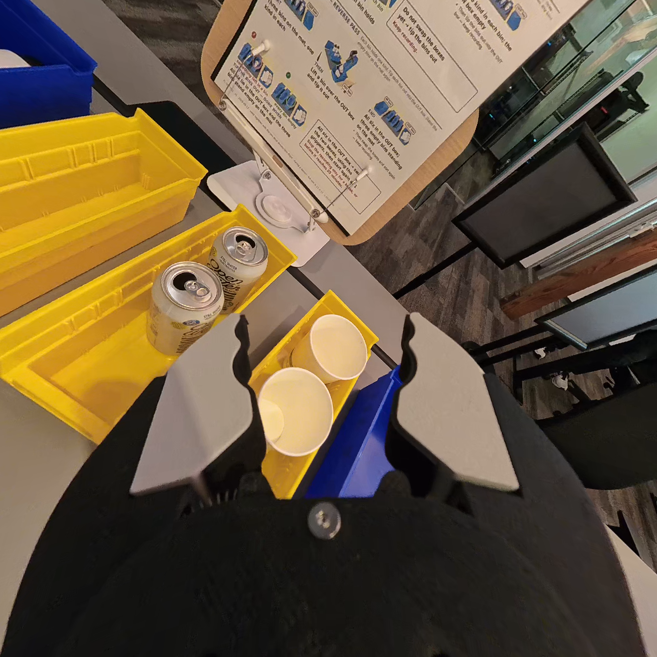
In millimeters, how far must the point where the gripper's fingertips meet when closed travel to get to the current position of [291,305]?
345

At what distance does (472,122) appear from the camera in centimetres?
32.6

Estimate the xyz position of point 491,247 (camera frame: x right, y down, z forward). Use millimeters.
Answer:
(495, -247, 836)

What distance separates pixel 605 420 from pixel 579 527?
4.172 ft

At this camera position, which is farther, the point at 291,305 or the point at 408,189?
the point at 291,305

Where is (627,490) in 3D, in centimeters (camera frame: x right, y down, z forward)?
(289.7, 156.9, 266.9)

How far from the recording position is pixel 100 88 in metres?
0.449

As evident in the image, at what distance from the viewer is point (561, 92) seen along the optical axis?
13.475 ft

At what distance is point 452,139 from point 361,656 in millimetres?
430

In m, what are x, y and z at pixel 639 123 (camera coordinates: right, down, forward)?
(3.572, -2.364, 3.171)

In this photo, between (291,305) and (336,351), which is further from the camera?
(291,305)

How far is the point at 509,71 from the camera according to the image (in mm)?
304

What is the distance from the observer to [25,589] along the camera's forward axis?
0.045 m

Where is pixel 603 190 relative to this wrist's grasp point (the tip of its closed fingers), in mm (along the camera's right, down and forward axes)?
(649, -319, 505)

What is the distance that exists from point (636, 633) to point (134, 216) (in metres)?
0.424

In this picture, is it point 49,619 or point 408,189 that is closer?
point 49,619

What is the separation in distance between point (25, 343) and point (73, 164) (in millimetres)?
229

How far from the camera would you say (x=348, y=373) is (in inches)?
14.22

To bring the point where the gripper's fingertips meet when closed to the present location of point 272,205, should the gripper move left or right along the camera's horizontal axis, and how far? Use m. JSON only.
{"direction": "left", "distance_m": 0.109}

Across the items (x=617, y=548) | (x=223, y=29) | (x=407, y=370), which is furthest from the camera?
(x=617, y=548)

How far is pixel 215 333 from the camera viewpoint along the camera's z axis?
109 millimetres

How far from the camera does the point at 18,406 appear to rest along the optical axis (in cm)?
26.0

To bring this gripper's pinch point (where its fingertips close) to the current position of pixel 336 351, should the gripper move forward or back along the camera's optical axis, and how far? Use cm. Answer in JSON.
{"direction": "forward", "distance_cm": 22.5}

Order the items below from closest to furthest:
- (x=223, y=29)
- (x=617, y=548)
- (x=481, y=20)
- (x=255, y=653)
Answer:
(x=255, y=653)
(x=481, y=20)
(x=223, y=29)
(x=617, y=548)

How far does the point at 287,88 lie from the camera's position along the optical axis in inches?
14.30

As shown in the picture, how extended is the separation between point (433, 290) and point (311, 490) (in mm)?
2135

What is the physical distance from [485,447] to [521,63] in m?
0.432
